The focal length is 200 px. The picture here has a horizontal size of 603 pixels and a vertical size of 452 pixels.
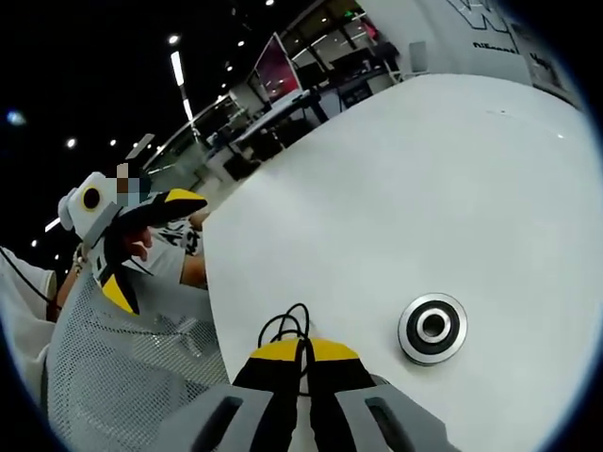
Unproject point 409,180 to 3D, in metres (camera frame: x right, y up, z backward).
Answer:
(0.117, 0.068, -0.192)

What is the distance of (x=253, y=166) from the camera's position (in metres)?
3.661

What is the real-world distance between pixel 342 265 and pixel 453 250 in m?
0.095

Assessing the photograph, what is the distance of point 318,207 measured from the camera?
24.4cm

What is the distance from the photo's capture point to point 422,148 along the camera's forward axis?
0.218 meters

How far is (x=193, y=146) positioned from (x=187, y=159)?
1.260ft

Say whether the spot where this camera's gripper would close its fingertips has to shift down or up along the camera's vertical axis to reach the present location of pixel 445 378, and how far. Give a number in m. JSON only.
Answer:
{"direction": "down", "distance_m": 0.017}

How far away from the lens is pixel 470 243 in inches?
4.46

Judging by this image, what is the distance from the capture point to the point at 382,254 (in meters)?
0.154

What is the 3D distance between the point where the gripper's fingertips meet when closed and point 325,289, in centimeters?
4.4

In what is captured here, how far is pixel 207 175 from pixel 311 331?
558.8 centimetres

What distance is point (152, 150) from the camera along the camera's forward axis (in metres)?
3.813

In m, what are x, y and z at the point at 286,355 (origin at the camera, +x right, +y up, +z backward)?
(-0.008, -0.051, -0.079)

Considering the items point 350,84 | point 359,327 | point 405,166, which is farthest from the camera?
point 350,84

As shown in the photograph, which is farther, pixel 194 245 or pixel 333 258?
pixel 194 245

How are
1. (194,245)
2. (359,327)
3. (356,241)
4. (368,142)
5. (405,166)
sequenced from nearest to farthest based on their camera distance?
(359,327)
(356,241)
(405,166)
(368,142)
(194,245)

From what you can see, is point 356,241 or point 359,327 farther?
point 356,241

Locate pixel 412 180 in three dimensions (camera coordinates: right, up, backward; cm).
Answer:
(12.0, 6.7, -19.0)

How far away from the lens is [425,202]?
0.162 meters

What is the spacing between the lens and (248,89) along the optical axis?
3961 mm

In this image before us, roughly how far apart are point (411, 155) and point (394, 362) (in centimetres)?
24.1

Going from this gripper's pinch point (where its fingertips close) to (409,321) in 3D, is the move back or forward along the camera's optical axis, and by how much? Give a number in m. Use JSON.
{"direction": "back", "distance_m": 0.033}

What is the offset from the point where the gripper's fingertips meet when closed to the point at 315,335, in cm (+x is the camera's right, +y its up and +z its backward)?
(0.4, -0.9, -1.2)

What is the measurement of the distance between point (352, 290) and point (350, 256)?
34 millimetres

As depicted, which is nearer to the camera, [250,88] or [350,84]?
[350,84]

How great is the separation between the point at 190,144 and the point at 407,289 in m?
5.704

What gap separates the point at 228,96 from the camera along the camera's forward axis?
389.7 centimetres
